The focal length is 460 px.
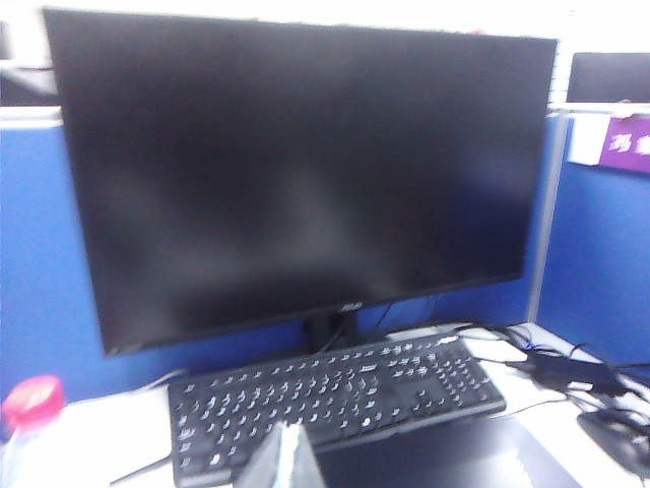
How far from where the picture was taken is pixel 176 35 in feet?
1.480

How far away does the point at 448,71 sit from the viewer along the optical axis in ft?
1.895

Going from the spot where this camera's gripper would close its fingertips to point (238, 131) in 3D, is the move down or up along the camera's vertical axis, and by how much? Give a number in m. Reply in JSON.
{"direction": "up", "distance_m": 0.161}

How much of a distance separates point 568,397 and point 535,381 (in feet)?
0.152

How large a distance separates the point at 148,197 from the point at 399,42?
0.334m

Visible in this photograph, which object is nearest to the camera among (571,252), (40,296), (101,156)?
(101,156)

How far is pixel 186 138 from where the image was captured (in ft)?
1.582

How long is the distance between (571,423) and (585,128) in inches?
20.85

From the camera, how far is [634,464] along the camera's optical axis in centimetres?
53.0

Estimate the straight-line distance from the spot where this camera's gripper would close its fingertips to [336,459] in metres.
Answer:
0.470

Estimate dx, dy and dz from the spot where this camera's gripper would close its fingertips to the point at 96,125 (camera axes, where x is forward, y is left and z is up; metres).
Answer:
(0.353, 0.219, 0.153)

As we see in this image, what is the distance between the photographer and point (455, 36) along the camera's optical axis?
56.7 centimetres

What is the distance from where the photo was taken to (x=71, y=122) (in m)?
0.440

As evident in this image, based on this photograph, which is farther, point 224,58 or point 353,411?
point 353,411

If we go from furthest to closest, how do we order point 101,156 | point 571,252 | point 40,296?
point 571,252 → point 40,296 → point 101,156

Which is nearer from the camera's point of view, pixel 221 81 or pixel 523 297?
pixel 221 81

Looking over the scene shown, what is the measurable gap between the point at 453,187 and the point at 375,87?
182 millimetres

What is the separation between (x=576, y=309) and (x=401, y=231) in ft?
1.661

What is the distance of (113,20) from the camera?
42.9 centimetres

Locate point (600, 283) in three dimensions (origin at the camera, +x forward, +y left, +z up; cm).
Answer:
(86.4, -49.8, -7.1)

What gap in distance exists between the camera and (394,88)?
0.556 metres

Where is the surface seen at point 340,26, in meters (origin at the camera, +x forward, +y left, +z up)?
(0.509, -0.008, 0.240)

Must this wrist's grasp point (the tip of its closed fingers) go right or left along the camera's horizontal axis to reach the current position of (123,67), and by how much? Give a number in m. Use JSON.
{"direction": "left", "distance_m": 0.191}

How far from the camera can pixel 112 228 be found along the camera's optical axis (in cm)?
48.2

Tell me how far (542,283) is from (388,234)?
530 millimetres

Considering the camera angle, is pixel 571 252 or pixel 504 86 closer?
pixel 504 86

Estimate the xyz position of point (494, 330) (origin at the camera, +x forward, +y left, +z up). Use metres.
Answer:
(0.880, -0.305, -0.163)
